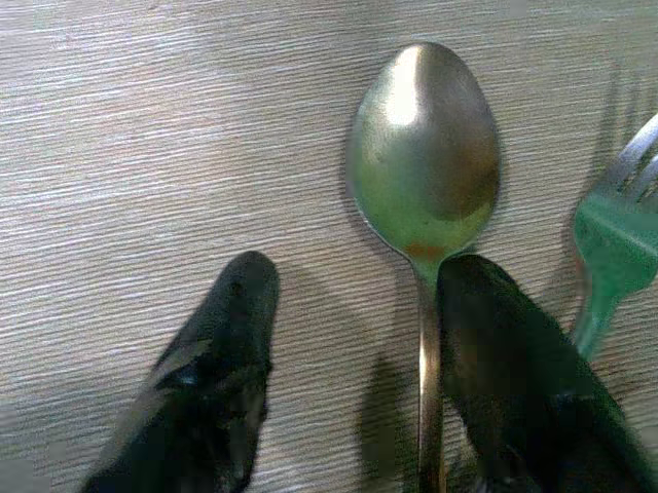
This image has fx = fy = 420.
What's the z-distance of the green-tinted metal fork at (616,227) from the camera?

About 4.0 inches

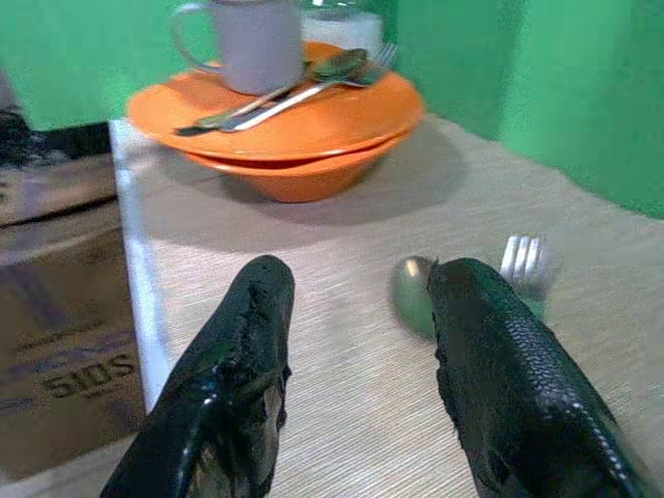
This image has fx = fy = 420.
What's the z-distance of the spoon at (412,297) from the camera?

About 9.2 inches

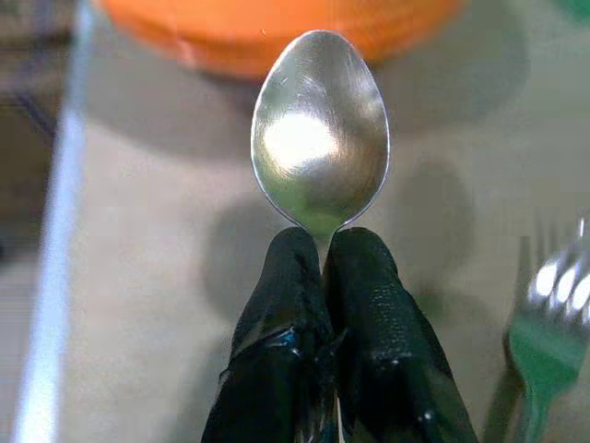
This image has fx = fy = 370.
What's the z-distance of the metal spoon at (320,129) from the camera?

About 4.3 inches

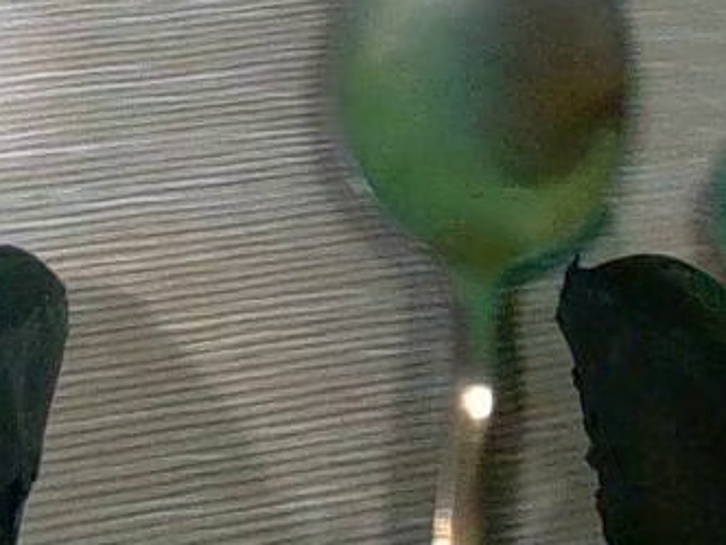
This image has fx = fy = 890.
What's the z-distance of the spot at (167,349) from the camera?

About 4.0 inches

